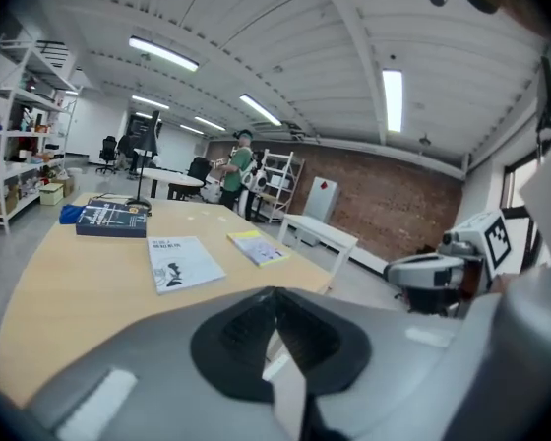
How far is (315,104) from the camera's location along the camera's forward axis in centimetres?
244.8

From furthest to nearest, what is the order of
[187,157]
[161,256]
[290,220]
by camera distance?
[187,157], [290,220], [161,256]

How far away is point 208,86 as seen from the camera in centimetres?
253.6

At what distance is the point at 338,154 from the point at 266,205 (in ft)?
8.328

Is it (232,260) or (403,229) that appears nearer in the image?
(232,260)

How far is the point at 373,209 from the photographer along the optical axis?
2.912 meters

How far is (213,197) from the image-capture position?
345.0 cm

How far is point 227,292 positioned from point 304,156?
13.939 feet

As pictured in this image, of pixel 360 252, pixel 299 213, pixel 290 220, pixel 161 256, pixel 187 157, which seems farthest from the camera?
pixel 187 157

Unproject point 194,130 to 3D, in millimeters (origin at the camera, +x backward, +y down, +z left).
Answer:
(-4831, -3541, 3191)

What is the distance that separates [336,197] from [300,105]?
2174 mm

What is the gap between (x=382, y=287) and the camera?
2.203m

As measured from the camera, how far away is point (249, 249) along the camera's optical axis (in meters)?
0.594

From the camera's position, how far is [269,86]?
86.49 inches

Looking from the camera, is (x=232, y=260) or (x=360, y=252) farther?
(x=360, y=252)

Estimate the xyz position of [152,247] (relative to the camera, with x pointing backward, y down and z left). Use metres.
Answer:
(-0.375, 0.087, 0.379)

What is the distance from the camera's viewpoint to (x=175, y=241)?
460mm

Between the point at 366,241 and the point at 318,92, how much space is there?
3107 millimetres

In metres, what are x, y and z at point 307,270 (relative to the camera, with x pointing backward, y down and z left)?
(-0.611, 0.212, -0.136)

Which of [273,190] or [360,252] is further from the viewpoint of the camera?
[273,190]

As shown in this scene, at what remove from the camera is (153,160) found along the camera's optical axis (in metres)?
4.494

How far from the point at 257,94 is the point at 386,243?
4219 millimetres

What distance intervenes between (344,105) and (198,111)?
16.269 ft
